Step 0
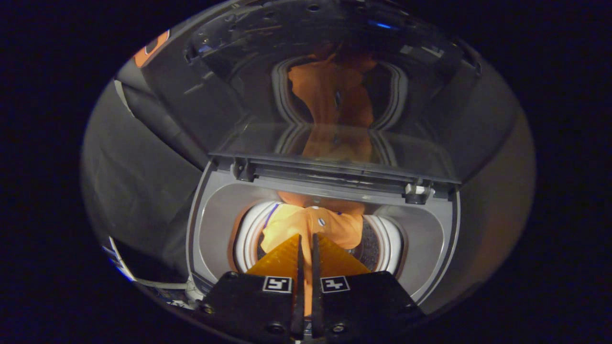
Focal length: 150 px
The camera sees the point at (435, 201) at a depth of 5.0 in.
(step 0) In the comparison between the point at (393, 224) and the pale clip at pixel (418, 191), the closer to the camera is the pale clip at pixel (418, 191).
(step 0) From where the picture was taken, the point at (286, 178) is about 6.6 in away.
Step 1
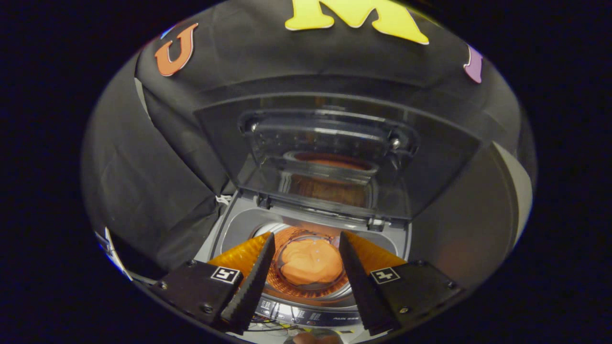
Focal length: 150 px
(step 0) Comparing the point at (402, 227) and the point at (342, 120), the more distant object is the point at (402, 227).
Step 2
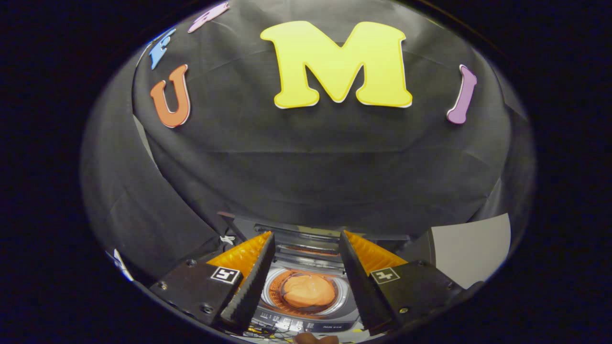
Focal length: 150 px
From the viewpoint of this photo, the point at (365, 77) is 11.2 in away.
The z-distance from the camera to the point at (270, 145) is 18.8 in.
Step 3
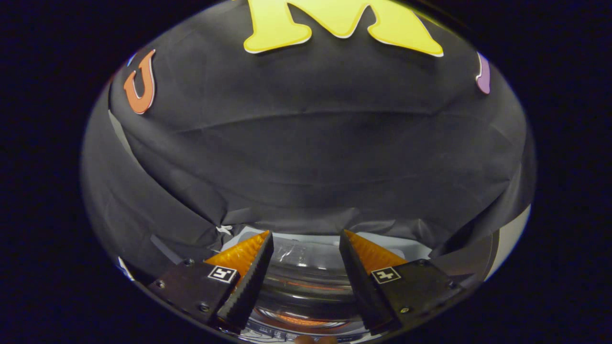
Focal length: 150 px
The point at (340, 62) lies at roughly 7.1 in from the camera.
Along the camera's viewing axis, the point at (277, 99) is 10.0 in out.
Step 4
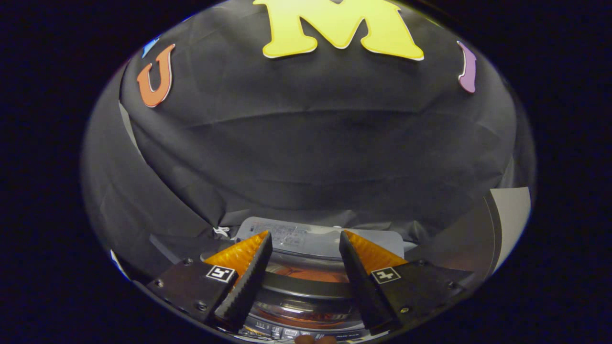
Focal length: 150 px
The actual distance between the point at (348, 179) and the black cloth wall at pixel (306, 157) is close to 4.9 in.
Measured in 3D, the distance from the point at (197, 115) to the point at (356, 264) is 17.8 in.
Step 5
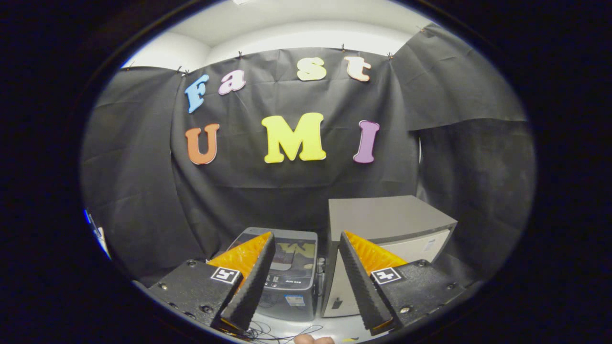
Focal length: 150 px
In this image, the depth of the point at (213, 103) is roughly 24.0 in.
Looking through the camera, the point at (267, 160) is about 27.1 in away.
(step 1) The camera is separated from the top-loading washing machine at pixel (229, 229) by 9.7 in.
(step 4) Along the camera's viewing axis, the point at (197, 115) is 11.3 in out.
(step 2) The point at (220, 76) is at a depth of 11.9 in.
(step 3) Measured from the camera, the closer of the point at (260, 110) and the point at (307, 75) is the point at (307, 75).
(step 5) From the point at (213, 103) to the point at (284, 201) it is 28.0 in.
